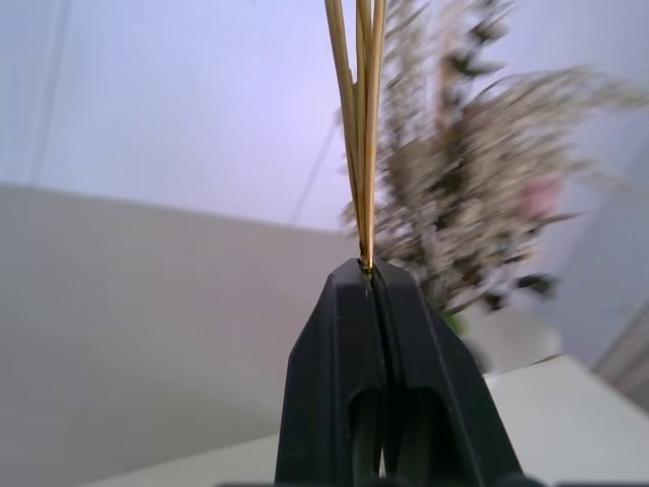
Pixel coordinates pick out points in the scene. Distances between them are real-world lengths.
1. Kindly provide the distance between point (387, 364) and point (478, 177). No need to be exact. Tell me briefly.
14 cm
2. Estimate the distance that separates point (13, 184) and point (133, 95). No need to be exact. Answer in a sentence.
It comes to 16 cm.
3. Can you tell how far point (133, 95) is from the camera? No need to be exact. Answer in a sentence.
It's 46 cm away.
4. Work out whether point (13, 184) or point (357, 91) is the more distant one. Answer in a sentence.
Point (13, 184) is the farther one.
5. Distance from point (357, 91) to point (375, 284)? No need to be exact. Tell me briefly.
Roughly 4 cm in a straight line.
